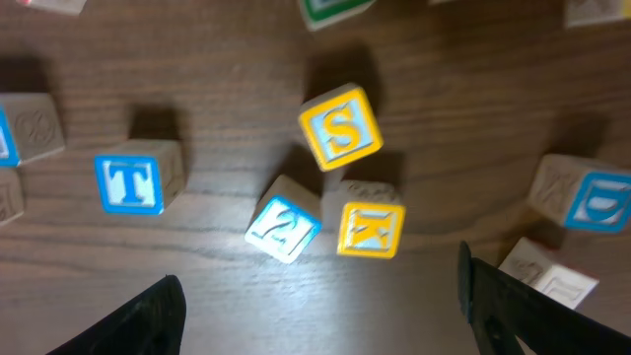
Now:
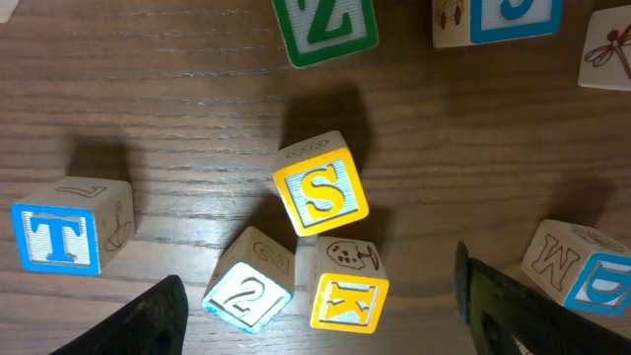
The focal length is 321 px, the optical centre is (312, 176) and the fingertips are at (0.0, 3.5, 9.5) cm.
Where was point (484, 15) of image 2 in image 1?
out of view
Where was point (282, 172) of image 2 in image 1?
[307, 114]
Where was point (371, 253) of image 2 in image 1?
[388, 190]
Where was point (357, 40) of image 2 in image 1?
out of view
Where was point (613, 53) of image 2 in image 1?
out of view
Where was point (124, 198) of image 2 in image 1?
[176, 155]
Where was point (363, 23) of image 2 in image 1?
out of view
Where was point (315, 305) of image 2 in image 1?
[341, 232]
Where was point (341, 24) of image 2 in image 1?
out of view
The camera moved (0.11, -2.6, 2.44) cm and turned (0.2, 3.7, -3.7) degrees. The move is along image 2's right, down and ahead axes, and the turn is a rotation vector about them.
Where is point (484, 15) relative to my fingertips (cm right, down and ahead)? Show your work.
Match in image 1: out of view, so can't triangulate
Estimated depth ≈ 10.2 cm
Right of the camera = (x - centre x) × depth / focal length = (484 - 312) × 10.2 / 321 = 5.5 cm
Down from the camera = (y - centre y) × depth / focal length = (15 - 176) × 10.2 / 321 = -5.1 cm
Offset = (right, down, depth) - fingertips = (5.5, -5.1, 10.2) - (0.0, 3.5, 9.5) = (5.5, -8.6, 0.7) cm
Between the fingers? no
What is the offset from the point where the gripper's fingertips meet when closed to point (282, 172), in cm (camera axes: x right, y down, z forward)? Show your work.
Match in image 1: (307, 114)
Lens distortion: small
Corrected for the turn = (307, 114) rotated by (-0.2, -3.7, 3.7) degrees = (290, 114)
Disparity in y = 114 - 172 = -58 px
Pixels from centre = 114 - 176 = -62 px
Depth = (focal length × move down - pixels from centre × move ahead) / disparity = (321 × (-2.6) - (-62) × 2.44) / (-58) = (-834.6 - (-151.28)) / (-58) = -683.32 / (-58) = 11.8 cm
Right of the camera = (x - centre x) × depth / focal length = (282 - 312) × 11.8 / 321 = -1.1 cm
Down from the camera = (y - centre y) × depth / focal length = (172 - 176) × 11.8 / 321 = -0.1 cm
Offset = (right, down, depth) - fingertips = (-1.1, -0.1, 11.8) - (0.0, 3.5, 9.5) = (-1.1, -3.6, 2.3) cm
Between the fingers? no
